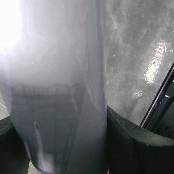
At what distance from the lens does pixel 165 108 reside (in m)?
0.25

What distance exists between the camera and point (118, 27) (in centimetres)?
22.1

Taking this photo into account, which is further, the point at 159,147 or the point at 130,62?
the point at 130,62

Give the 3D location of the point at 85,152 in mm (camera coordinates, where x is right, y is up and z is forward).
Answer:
(-1, -35, 84)

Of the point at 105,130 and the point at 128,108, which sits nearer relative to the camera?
the point at 105,130

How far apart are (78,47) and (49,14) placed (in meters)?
0.01

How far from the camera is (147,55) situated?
0.23 meters

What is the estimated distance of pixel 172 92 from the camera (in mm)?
241

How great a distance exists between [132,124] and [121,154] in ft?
0.07

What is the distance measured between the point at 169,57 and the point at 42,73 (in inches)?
8.45

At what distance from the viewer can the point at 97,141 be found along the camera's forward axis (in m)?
0.09

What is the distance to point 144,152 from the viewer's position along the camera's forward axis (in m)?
0.06

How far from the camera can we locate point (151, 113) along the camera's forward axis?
260mm

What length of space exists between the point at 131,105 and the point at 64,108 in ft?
0.70

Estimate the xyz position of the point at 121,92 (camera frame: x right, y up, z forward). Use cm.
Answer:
(5.6, -0.9, 25.6)

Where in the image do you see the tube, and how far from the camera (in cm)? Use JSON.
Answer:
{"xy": [50, 72], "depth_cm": 6.0}

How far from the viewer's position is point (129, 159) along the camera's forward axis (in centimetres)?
7.4

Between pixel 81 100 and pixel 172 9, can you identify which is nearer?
pixel 81 100
